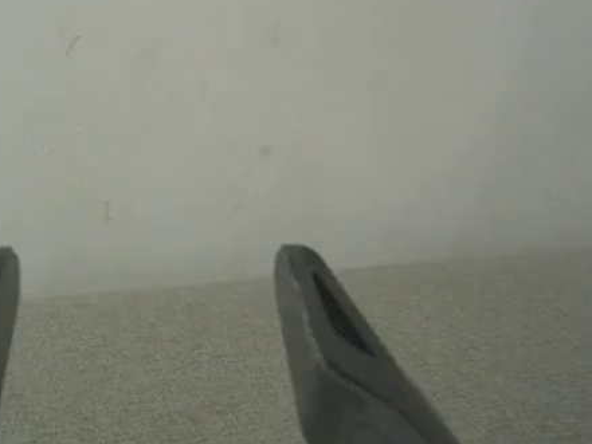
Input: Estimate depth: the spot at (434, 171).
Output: Looks like 61 centimeters.
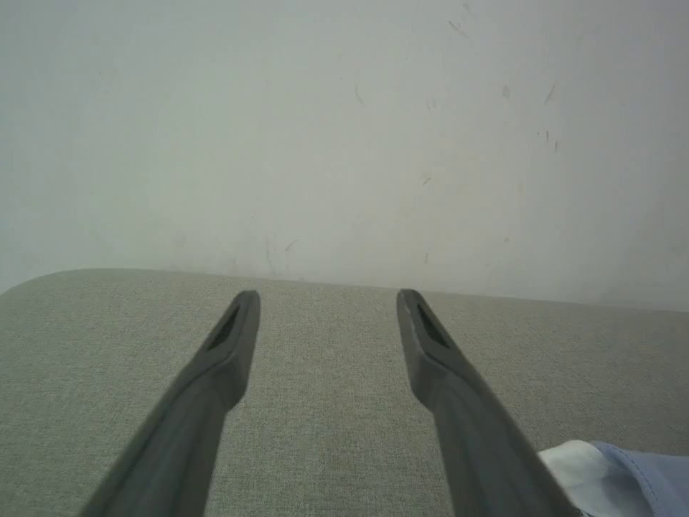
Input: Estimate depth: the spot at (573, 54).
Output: Looks like 46 centimeters.
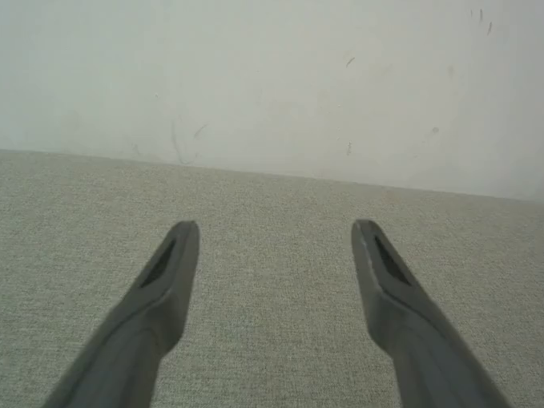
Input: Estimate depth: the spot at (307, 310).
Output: Looks like 27 centimeters.
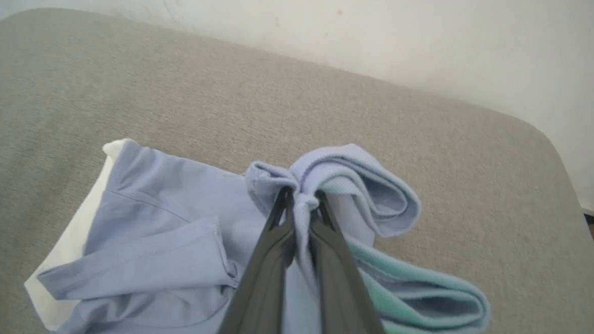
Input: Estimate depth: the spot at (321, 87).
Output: Looks like 40 centimeters.
